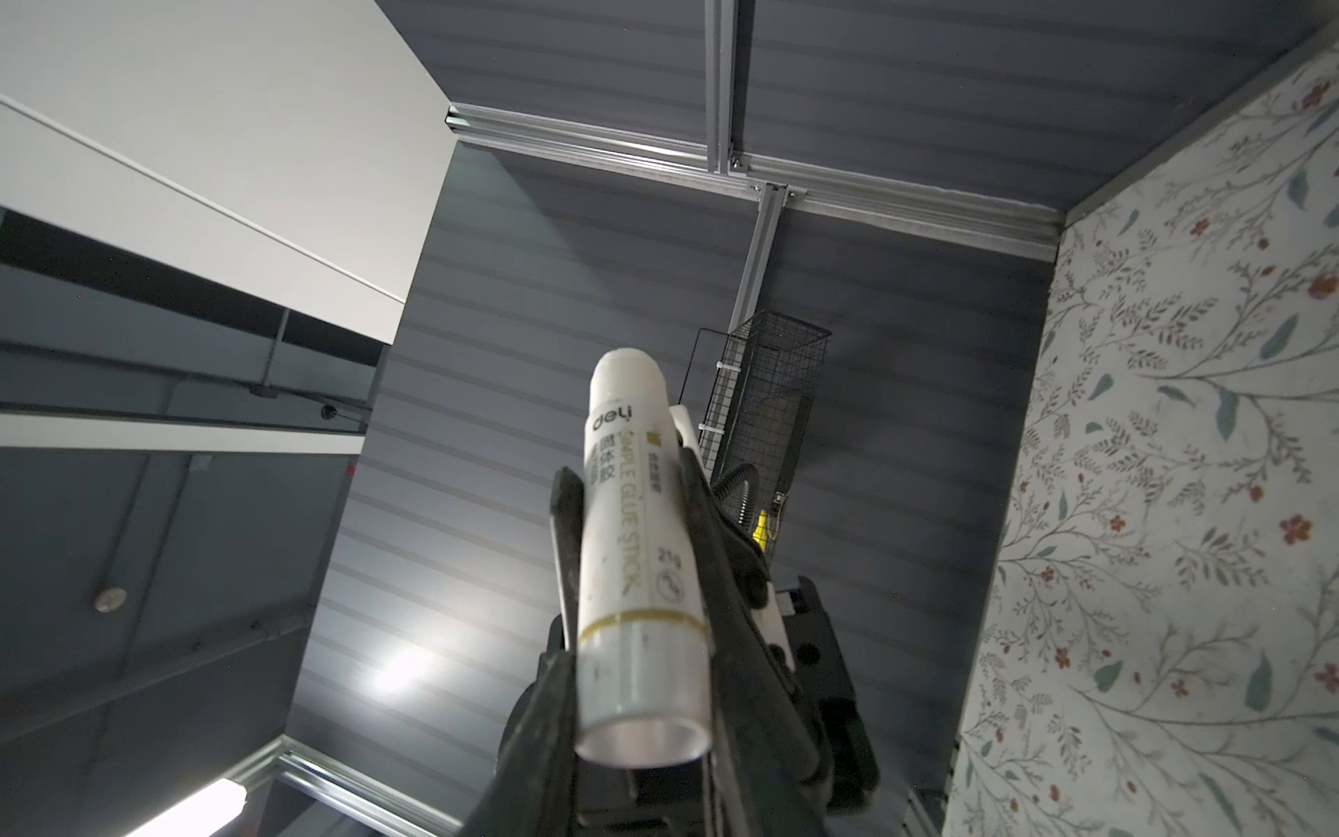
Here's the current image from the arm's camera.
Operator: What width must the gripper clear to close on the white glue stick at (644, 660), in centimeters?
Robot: 2.3
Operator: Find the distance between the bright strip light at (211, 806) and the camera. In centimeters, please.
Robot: 61.0
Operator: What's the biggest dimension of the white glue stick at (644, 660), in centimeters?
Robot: 8.9
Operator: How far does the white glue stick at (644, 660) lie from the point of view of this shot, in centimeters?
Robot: 7.7
